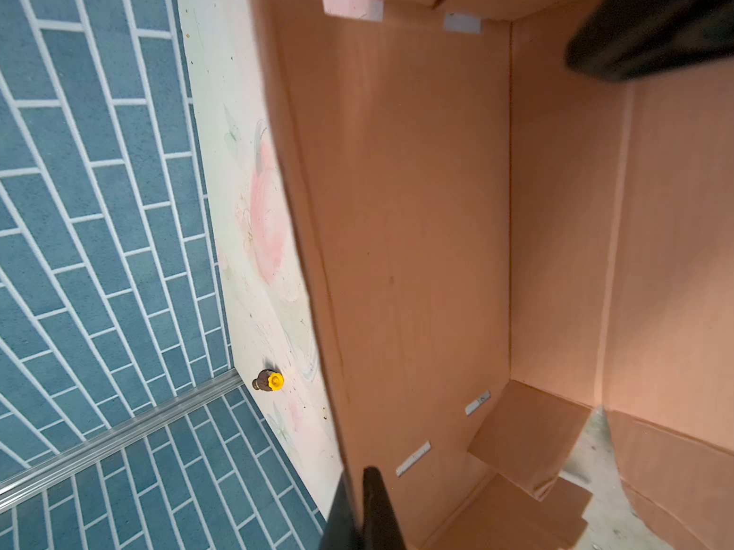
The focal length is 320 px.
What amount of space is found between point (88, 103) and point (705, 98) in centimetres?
50.6

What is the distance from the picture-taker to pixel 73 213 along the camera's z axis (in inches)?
15.80

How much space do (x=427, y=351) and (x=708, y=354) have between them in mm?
93

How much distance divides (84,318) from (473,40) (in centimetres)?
60.7

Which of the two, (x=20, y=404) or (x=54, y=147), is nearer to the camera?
(x=54, y=147)

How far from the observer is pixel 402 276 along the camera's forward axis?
11.3 centimetres

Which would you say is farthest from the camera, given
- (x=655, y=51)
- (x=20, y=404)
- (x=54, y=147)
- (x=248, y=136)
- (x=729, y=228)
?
(x=20, y=404)

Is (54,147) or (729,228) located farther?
(54,147)

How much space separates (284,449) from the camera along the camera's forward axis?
615mm

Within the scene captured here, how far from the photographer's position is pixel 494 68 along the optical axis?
127 millimetres

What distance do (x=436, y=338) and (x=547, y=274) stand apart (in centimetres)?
5.9

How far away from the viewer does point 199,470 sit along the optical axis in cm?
61.2

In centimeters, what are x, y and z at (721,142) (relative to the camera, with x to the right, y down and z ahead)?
(10.1, -3.5, 9.7)

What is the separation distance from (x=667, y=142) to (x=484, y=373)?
10.3cm

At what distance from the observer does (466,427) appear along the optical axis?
147 millimetres

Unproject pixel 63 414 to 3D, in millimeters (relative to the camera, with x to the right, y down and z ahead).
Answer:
(-535, 229, 529)

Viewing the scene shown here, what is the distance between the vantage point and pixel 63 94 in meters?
0.346

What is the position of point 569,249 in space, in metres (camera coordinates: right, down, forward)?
(0.083, -0.009, 0.133)

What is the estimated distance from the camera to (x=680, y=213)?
10.6 centimetres

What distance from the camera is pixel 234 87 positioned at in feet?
1.058

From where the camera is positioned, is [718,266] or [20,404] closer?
[718,266]

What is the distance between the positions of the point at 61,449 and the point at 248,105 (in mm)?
696

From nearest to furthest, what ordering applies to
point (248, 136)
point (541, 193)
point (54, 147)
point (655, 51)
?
point (655, 51) → point (541, 193) → point (248, 136) → point (54, 147)
